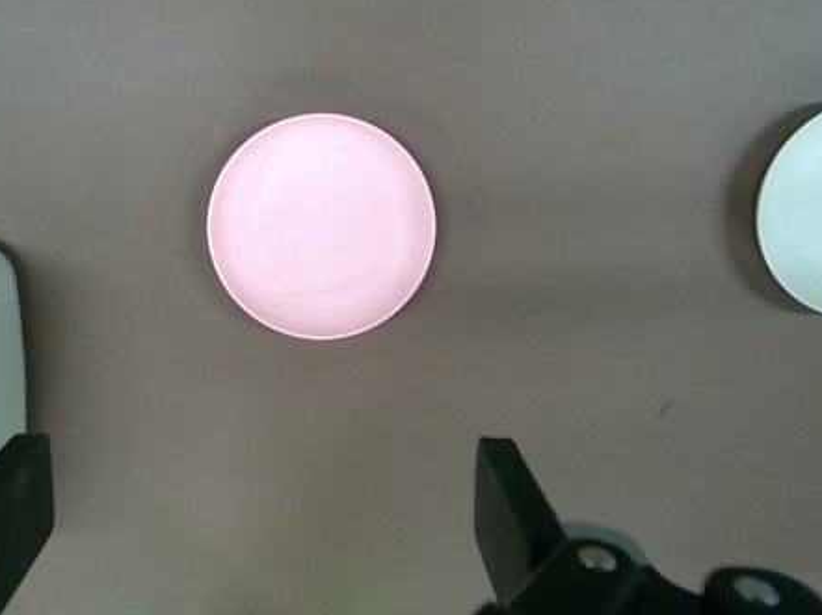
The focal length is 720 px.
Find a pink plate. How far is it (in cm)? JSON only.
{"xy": [322, 210], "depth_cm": 65.3}
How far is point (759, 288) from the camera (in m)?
0.666
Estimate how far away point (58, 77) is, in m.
0.637
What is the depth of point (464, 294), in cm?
66.8
